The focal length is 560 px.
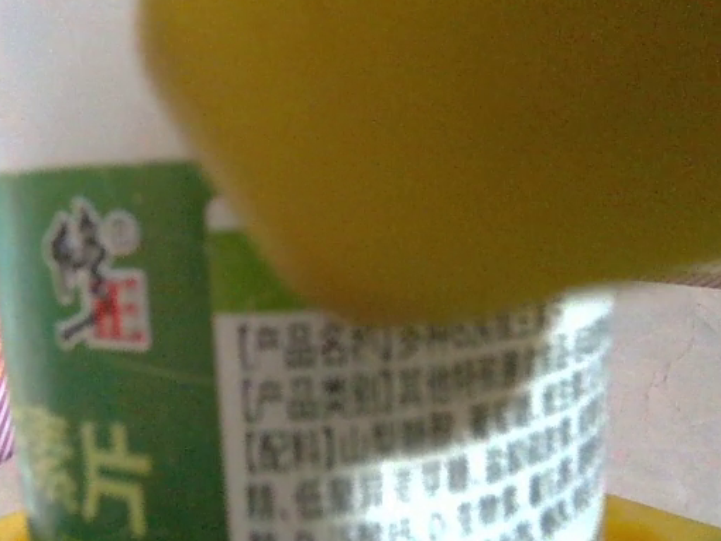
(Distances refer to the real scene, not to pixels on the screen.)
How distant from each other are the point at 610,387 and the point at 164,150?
21.13 inches

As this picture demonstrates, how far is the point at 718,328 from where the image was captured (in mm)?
562

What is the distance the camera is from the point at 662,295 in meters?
0.63

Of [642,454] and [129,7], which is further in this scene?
[642,454]

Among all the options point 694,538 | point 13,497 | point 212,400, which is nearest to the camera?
point 212,400

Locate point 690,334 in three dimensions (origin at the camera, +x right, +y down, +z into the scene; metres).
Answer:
(0.325, 0.063, 0.559)

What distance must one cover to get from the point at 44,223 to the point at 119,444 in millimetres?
19

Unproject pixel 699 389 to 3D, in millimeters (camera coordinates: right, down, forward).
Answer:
(291, 102, 488)

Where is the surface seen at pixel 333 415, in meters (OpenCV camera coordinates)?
(-0.002, 0.011, 0.042)

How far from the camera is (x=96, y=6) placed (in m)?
0.04

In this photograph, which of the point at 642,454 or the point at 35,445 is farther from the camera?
the point at 642,454

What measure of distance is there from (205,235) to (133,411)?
0.050 feet

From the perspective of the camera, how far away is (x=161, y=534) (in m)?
0.04

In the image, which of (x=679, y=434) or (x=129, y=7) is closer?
(x=129, y=7)

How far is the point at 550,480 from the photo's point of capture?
0.160 ft

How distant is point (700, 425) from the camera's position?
0.45m

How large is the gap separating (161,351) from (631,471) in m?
0.46

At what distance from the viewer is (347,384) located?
0.04 m

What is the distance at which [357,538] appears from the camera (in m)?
0.04

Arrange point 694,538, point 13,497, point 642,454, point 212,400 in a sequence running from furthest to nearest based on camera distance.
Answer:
point 13,497 → point 642,454 → point 694,538 → point 212,400

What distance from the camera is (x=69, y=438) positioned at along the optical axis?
45 millimetres
